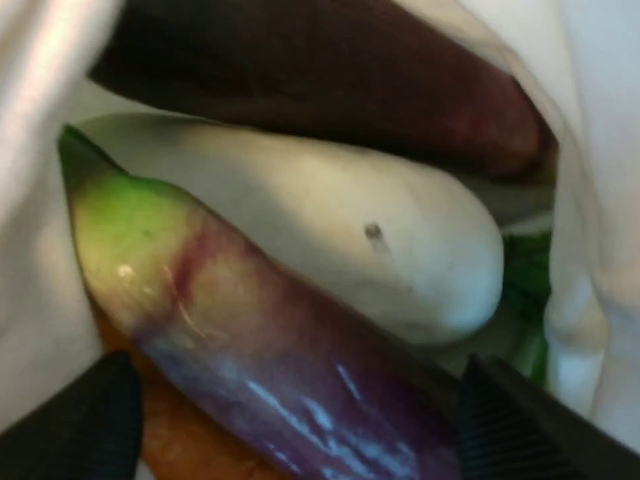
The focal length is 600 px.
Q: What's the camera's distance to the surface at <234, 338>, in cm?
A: Approximately 10.4 cm
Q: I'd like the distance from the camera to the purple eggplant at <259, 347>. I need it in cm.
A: Approximately 10.5 cm
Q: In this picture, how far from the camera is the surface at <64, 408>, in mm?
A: Approximately 89 mm
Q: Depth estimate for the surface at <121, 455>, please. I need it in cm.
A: Approximately 10.4 cm
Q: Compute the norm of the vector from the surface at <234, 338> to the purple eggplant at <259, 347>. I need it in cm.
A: Approximately 0.5 cm
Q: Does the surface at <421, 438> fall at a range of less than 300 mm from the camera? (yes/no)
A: Yes
